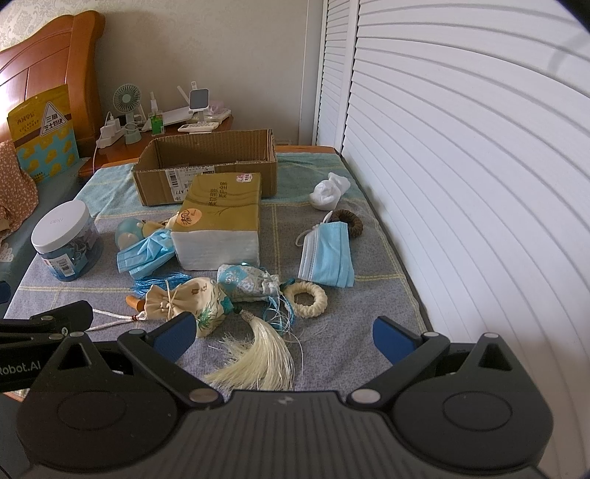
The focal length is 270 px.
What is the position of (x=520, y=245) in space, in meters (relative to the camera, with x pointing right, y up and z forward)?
(0.175, 0.005, 0.151)

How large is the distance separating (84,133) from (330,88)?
886 millimetres

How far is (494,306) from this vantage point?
179 millimetres

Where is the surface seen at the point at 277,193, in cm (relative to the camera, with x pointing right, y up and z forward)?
(-1.4, 9.7, 44.0)

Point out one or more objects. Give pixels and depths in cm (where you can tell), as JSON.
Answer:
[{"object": "cream tassel", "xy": [258, 359], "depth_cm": 22.9}, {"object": "cream ring", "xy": [306, 299]}, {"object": "louvred door", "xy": [461, 166], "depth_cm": 21.4}, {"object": "blue patterned sachet", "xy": [245, 282], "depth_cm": 27.3}, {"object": "gold tissue pack", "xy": [219, 217], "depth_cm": 29.1}, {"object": "open cardboard box", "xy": [207, 170], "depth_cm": 37.7}]

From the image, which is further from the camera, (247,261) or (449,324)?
(247,261)

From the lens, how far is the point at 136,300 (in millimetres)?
265

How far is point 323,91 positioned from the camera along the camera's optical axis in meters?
0.856

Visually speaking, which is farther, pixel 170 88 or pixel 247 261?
pixel 170 88

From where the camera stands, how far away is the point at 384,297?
0.290 meters

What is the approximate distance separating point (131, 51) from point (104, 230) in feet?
2.913

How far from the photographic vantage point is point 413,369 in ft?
0.213

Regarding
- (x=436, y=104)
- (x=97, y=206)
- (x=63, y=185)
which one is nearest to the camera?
(x=436, y=104)

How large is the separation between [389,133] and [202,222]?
0.289 metres

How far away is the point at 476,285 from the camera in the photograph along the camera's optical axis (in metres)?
0.203

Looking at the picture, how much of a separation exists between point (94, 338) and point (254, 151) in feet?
1.361

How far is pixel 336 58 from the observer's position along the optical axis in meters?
0.656

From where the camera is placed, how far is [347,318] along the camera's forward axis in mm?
271
